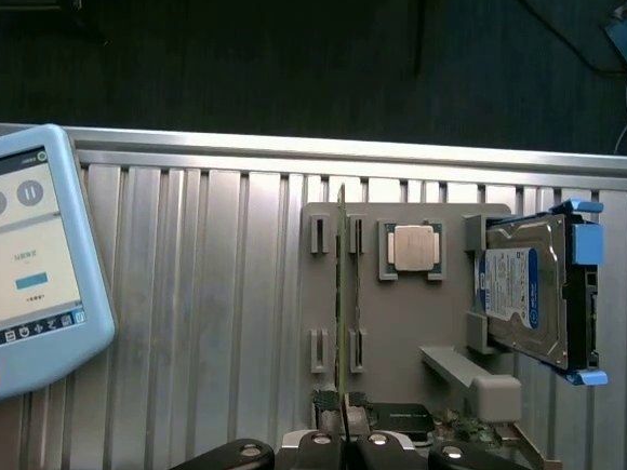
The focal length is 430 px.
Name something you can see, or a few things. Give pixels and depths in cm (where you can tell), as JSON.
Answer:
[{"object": "ram", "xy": [344, 291]}, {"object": "CPU", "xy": [412, 247], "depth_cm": 40.0}, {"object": "grey fixture", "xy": [408, 323], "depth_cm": 40.8}]

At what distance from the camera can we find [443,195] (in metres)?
0.430

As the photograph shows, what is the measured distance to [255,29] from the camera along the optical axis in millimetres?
1291

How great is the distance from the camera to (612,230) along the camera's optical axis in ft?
1.413

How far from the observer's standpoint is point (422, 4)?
4.124 ft

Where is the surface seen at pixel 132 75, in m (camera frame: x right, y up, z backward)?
(-0.533, 0.472, -1.261)

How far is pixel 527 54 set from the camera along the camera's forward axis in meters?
1.326

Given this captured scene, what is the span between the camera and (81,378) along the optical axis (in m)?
0.410

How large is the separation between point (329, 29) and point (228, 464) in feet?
4.553

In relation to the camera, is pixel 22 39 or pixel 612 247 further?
pixel 22 39

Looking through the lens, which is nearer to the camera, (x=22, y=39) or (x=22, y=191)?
(x=22, y=191)

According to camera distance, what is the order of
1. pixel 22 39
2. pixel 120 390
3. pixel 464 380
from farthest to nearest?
pixel 22 39 → pixel 120 390 → pixel 464 380

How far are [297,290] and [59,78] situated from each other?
1220 mm

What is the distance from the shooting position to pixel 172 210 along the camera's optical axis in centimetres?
42.1

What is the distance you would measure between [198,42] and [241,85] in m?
0.186

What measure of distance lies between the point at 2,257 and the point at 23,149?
0.099 meters

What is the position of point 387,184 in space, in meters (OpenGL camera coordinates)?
(0.074, 0.051, -0.426)

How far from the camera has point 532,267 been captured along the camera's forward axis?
0.993 feet
